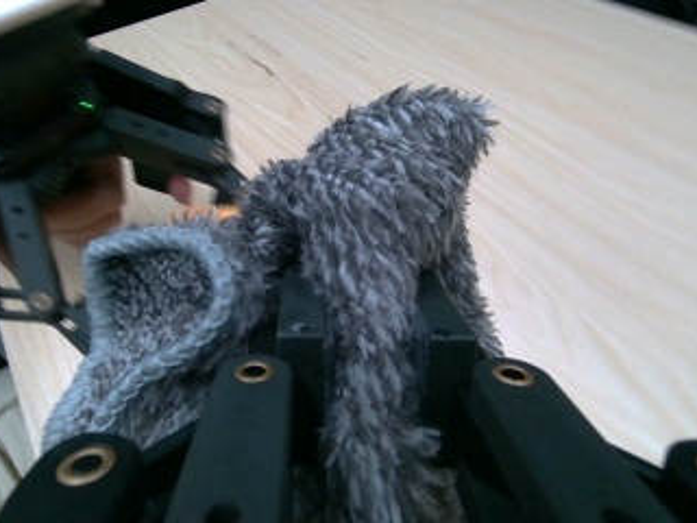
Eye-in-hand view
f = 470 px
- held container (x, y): Held container not found
- distance camera to the grey cloth at (371, 205): 8cm
